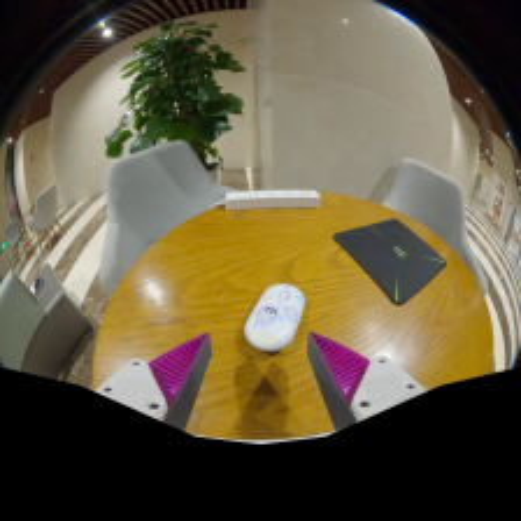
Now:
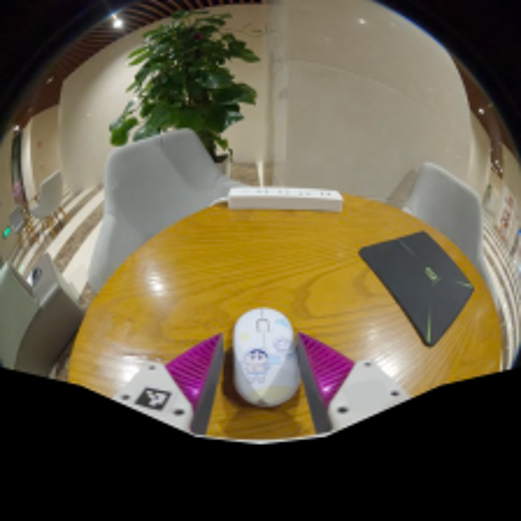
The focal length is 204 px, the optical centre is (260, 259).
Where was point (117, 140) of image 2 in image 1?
[112, 152]
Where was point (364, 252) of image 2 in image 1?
[337, 236]
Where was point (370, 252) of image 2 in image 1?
[343, 236]
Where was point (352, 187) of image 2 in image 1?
[334, 186]
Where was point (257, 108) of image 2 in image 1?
[244, 117]
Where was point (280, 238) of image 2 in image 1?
[269, 230]
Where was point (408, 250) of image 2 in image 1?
[377, 233]
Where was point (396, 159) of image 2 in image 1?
[375, 157]
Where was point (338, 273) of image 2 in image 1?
[316, 252]
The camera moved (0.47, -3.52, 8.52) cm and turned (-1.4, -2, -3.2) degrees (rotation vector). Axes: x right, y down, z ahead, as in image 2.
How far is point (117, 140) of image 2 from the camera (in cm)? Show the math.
In image 1: (112, 152)
Lens distortion: too large to triangulate
Depth by eye ≈ 99.6 cm
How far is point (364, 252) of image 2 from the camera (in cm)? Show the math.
In image 1: (337, 236)
Lens distortion: too large to triangulate
Depth by eye ≈ 30.7 cm
